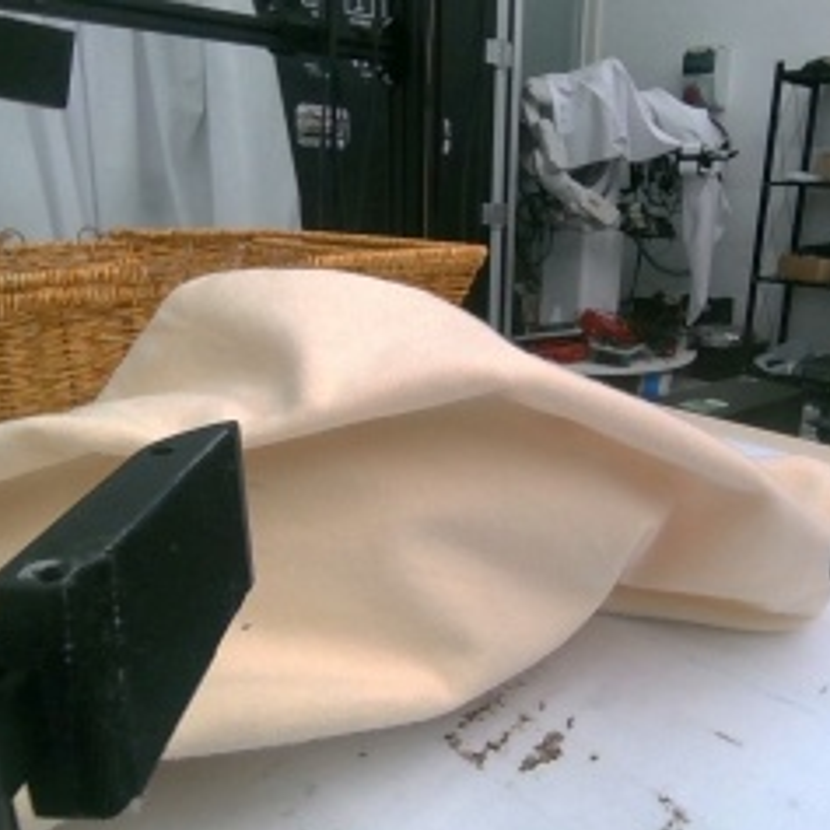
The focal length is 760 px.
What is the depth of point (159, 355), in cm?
17.7
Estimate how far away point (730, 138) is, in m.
3.049
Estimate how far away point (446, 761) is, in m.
0.180
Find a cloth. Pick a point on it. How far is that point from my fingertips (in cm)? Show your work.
Where the fingertips would meet: at (535, 463), depth ~ 11.2 cm
Cloth: at (488, 499), depth ~ 19.2 cm
Forward = object depth - fingertip depth = 19.2 - 11.2 = 8.0 cm
Right of the fingertips ~ -0.5 cm
Down from the fingertips ~ 1.4 cm
Total distance = sqrt(forward**2 + right**2 + down**2) = sqrt(8.0**2 + (-0.5)**2 + 1.4**2) = 8.1 cm
